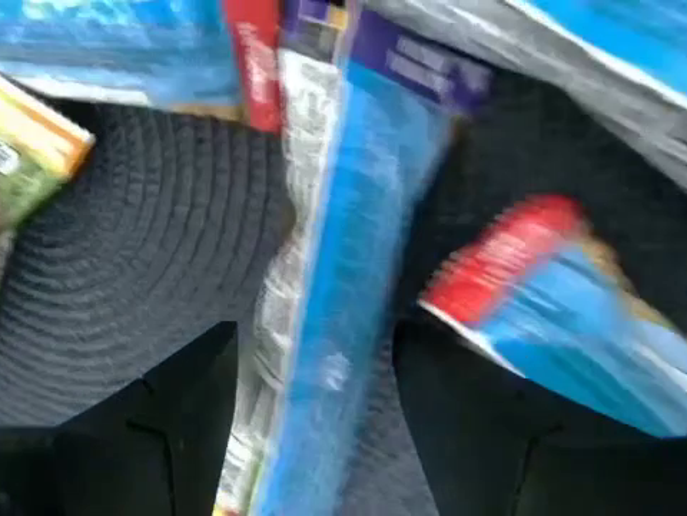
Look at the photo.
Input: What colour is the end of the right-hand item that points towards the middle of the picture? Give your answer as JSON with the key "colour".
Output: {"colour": "red"}
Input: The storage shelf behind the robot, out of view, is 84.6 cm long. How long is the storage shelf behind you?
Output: The storage shelf behind me is 84.6 cm long.
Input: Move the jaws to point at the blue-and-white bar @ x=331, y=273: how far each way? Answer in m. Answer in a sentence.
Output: Pointing the fingers straight at the blue-and-white bar @ x=331, y=273 calls for a shift of 0.00 meters right and 0.02 meters up.
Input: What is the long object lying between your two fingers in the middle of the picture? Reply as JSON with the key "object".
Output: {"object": "a long, thin packet in a shiny plastic wrapper, like a wrapped snack bar"}
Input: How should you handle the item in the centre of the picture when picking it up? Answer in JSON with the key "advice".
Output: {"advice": "Close your fingers gently across its narrow width and lift slowly, so that you don't crush the contents or tear the packaging."}
